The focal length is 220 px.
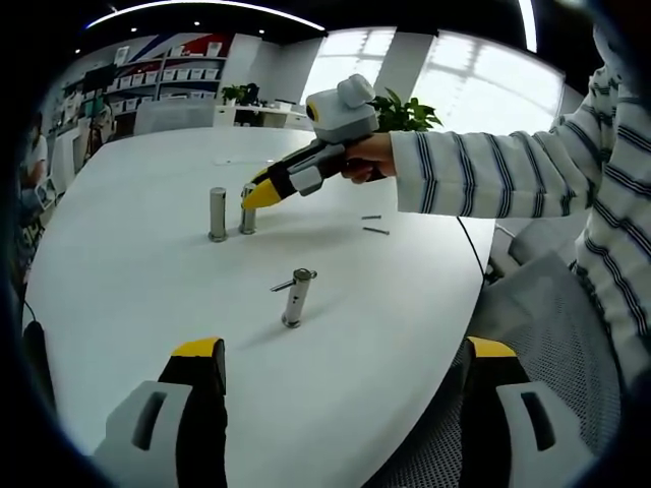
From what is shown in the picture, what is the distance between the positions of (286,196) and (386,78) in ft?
10.34

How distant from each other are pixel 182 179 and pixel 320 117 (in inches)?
12.62

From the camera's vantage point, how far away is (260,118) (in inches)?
128.64

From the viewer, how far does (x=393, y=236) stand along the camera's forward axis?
386mm

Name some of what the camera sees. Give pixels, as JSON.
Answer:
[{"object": "cotter pin", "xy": [280, 288]}]

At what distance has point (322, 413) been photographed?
5.04 inches

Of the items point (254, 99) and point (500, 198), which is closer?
point (500, 198)

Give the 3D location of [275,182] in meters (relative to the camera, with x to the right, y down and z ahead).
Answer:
(-0.070, -0.072, 0.223)

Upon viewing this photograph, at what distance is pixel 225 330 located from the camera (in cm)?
15.7

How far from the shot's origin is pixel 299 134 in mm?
1026

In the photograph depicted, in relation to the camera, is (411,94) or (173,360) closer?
(173,360)

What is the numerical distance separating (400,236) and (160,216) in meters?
0.41

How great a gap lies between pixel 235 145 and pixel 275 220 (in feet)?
1.54

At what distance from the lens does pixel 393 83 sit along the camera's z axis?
7.339 feet

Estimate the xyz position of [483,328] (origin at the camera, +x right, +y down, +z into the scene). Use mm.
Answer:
(238, 133, 280)

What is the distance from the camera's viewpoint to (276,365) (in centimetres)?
15.0

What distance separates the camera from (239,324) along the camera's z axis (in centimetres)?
16.8
